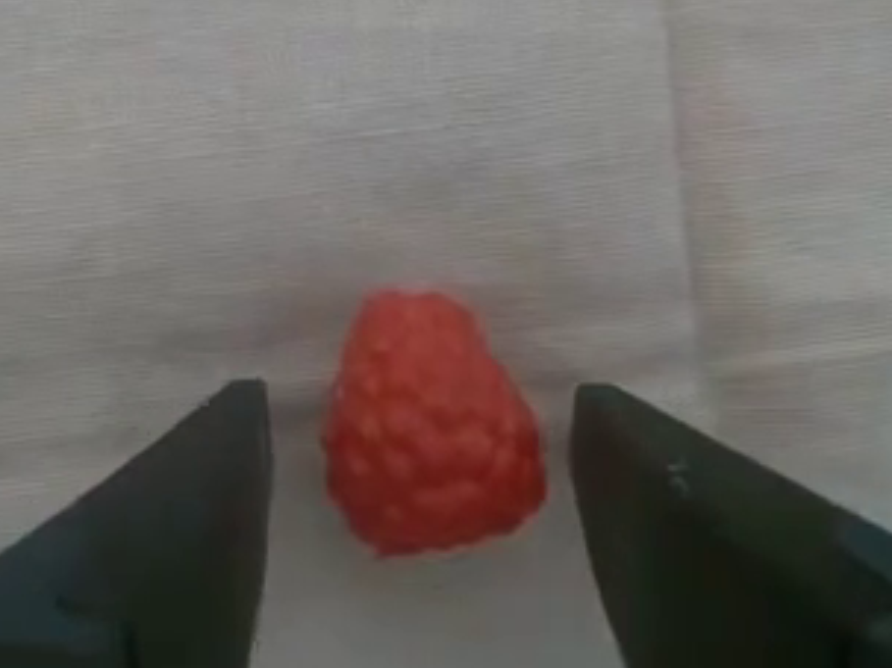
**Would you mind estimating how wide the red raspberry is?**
~21 millimetres

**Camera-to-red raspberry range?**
~95 millimetres

